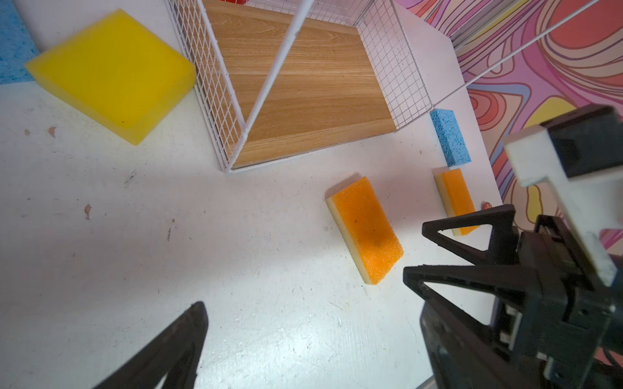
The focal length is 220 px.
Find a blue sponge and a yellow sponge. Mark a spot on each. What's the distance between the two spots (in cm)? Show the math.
Blue sponge: at (444, 120), depth: about 47.5 cm
Yellow sponge: at (113, 70), depth: about 17.3 cm
Offset in the image plane: about 44.9 cm
Depth offset = 47.5 - 17.3 = 30.2 cm
Straight-line distance = sqrt(offset in the image plane^2 + depth offset^2) = sqrt(44.9^2 + 30.2^2) = 54.1 cm
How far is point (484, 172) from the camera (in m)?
0.554
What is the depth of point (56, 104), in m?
0.172
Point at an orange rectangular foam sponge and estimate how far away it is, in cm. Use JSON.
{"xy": [457, 201], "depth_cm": 41.3}
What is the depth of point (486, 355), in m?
0.065
